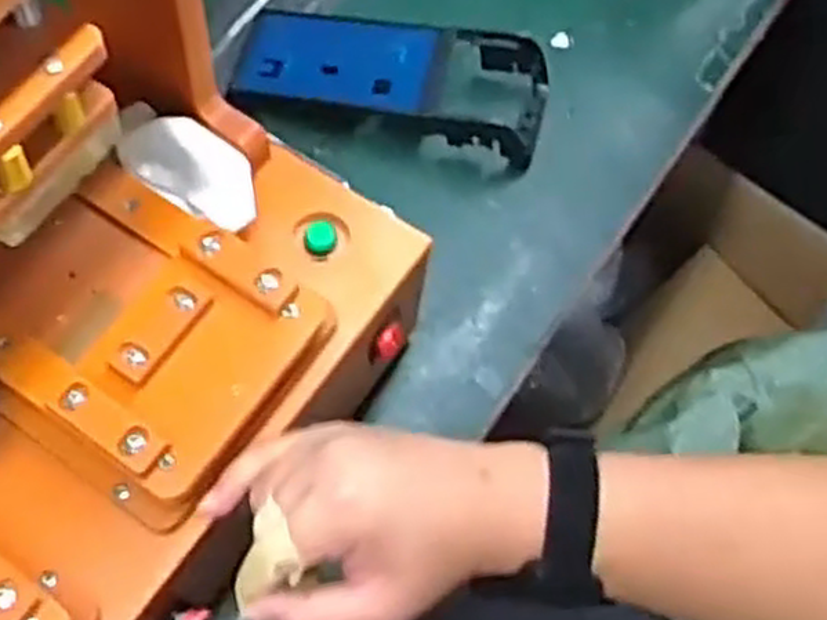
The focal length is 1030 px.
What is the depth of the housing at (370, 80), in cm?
71.6
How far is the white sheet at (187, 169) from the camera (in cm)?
53.2
